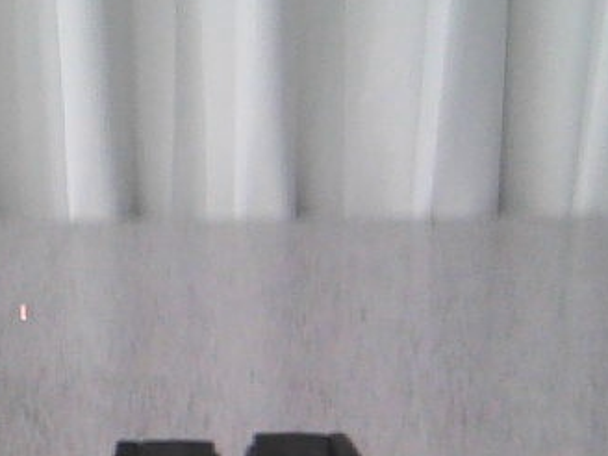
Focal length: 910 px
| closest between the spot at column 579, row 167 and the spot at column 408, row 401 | spot at column 408, row 401 |
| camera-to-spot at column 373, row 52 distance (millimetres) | 715 |
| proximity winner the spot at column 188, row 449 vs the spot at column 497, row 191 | spot at column 188, row 449 |
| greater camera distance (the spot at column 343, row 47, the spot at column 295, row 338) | spot at column 343, row 47 |
